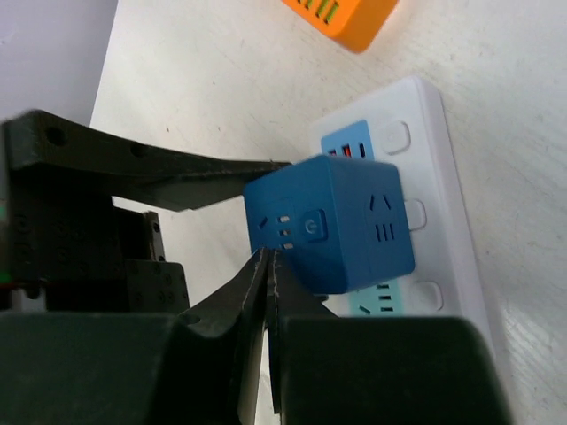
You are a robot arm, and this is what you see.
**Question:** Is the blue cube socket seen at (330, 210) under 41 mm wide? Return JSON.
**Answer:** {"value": false}

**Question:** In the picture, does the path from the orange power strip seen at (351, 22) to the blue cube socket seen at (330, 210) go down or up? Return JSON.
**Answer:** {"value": "down"}

